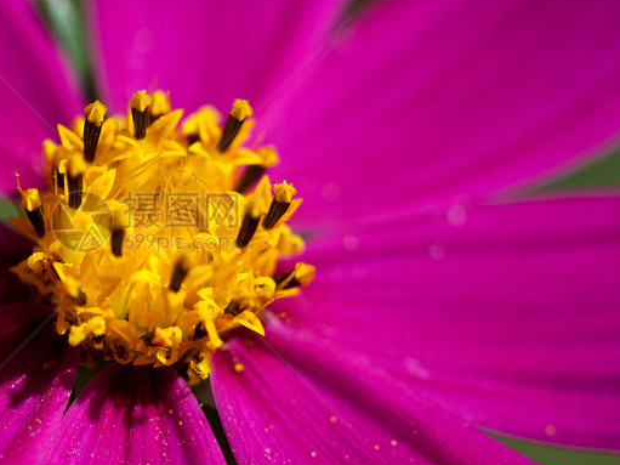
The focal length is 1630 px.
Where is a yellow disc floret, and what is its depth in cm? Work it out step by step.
Pixel: (158, 232)
Edge pixels: (15, 268), (299, 200)
Apparent size = √((299 - 15)² + (268 - 200)²) = 292 px
Actual size ≈ 1.5 cm
Distance from the camera = focal length · actual size / apparent size = 1630 · 1.5 / 292 = 8.4 cm
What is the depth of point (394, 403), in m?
0.082
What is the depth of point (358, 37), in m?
0.098
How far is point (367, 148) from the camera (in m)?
0.096
